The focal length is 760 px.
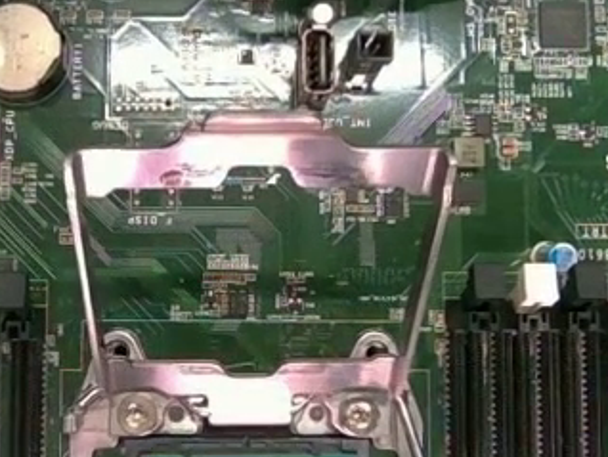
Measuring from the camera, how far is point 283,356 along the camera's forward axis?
0.165 metres

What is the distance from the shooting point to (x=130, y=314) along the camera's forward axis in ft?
0.531

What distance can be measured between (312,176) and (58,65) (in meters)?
0.060

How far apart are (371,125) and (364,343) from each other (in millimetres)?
48

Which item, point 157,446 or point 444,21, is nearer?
point 157,446

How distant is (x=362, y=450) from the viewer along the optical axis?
0.528 ft

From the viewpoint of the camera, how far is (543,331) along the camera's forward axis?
0.543 ft

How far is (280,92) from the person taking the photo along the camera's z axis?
17.2 cm

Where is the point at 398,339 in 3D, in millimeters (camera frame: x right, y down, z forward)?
(20, 24, 169)

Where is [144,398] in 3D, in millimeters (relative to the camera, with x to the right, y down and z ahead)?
(-33, 35, 155)

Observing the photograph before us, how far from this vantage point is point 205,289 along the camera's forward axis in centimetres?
16.5

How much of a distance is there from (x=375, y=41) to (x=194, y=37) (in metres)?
0.040

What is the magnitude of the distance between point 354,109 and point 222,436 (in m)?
0.077

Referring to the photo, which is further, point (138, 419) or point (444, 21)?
point (444, 21)

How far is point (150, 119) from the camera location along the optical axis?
168 millimetres

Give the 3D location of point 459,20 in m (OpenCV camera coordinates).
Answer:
(0.035, -0.047, 0.179)

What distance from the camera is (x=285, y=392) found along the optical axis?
0.520 ft

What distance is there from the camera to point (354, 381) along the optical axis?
16.2 centimetres

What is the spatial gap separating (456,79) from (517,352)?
2.44 inches

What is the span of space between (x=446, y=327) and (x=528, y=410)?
2.4cm
